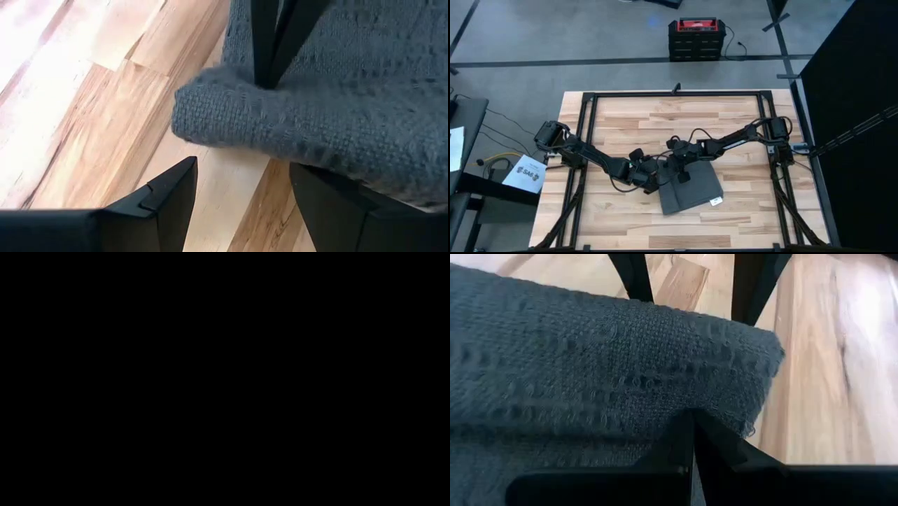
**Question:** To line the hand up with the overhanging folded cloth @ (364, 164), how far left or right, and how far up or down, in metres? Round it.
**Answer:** Move 0.04 m to the right and 0.01 m up to align with the overhanging folded cloth @ (364, 164).

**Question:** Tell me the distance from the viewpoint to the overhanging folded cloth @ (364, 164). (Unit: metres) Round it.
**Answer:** About 0.09 m from the camera.

